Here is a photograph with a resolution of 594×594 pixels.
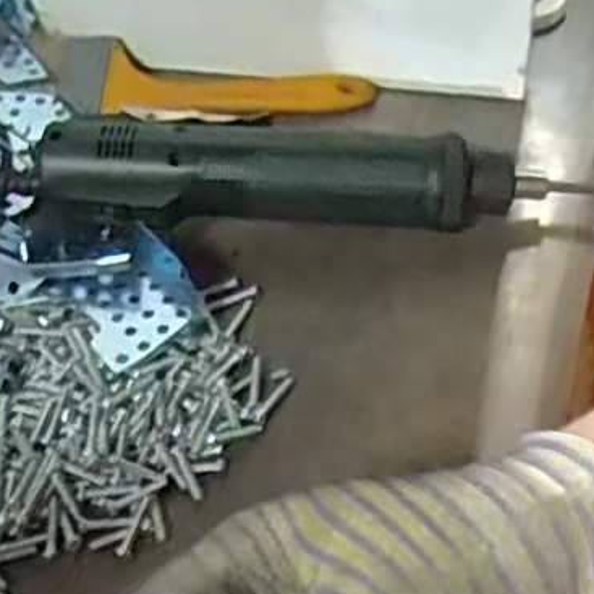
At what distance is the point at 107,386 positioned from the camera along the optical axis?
1.167 ft

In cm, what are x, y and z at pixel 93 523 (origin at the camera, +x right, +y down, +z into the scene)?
(-7.1, 7.9, 33.0)

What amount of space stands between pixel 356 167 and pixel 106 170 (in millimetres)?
106

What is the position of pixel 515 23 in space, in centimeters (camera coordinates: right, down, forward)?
(10.3, -13.0, 44.1)

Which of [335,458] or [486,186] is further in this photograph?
[486,186]

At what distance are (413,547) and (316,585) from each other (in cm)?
2.5

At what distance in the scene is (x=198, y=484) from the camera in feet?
1.122

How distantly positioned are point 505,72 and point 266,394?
206 mm

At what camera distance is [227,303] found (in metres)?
0.397

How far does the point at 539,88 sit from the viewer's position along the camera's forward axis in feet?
1.551

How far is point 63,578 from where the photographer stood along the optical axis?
321 mm

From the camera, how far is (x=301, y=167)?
393 mm

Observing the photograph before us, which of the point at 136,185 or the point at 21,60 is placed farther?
the point at 21,60

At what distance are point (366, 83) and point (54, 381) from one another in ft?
0.727

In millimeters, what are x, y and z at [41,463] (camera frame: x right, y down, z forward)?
(-91, 60, 338)

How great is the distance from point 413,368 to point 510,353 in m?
0.041

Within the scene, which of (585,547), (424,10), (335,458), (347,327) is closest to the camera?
(585,547)

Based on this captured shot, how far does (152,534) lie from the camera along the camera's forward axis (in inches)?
12.89

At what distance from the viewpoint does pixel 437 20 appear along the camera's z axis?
44.4cm

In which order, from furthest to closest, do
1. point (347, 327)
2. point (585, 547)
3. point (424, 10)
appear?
point (424, 10), point (347, 327), point (585, 547)

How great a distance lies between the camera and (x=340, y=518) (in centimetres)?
23.2

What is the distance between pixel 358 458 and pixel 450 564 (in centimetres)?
12.7
